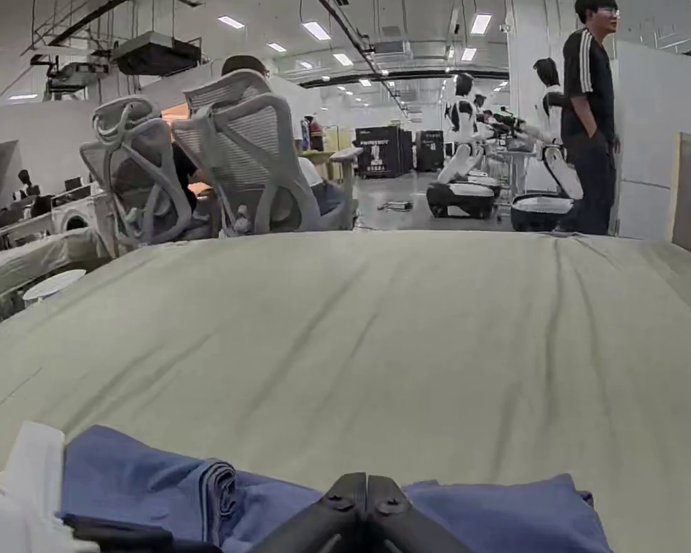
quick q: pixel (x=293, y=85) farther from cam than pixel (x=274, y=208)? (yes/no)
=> Yes
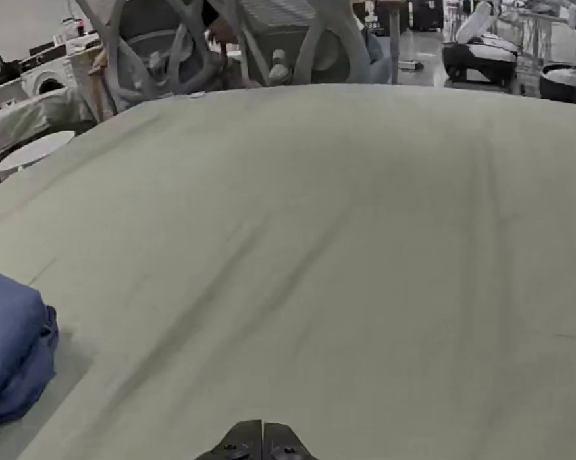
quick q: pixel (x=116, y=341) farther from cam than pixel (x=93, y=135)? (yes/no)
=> No
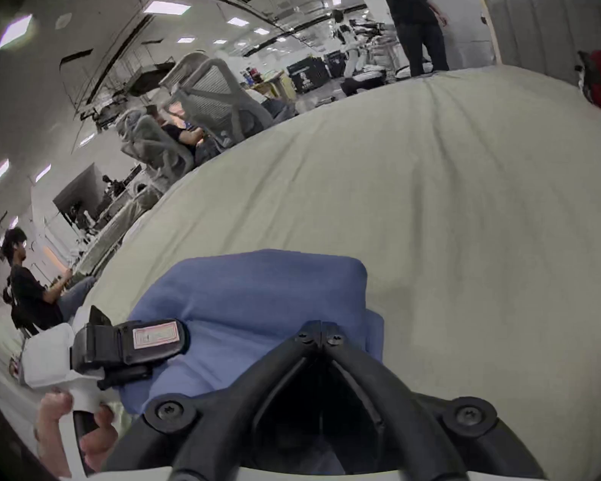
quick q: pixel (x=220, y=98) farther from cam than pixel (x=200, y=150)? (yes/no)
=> No
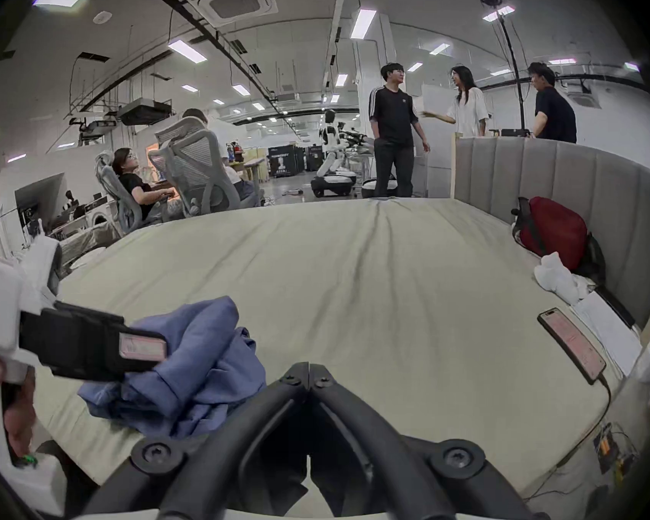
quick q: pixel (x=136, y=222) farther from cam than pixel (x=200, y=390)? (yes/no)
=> Yes
